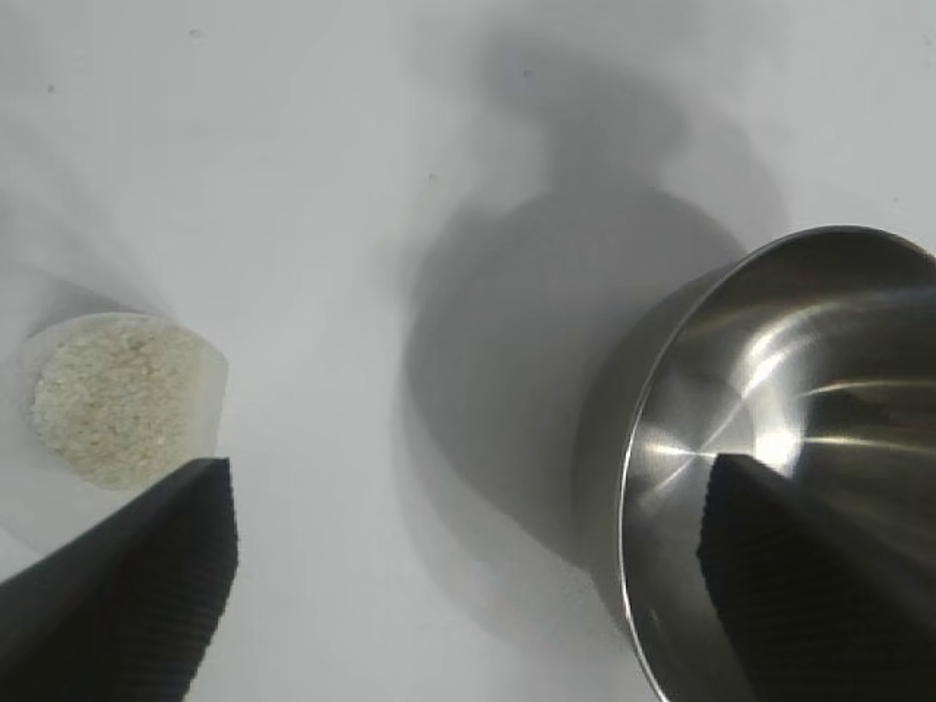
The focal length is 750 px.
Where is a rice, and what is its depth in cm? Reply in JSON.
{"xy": [119, 398], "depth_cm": 28.1}
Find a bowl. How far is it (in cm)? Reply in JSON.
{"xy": [790, 438], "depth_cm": 37.8}
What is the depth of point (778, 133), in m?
0.398
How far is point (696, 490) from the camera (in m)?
0.365
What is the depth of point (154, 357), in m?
0.284
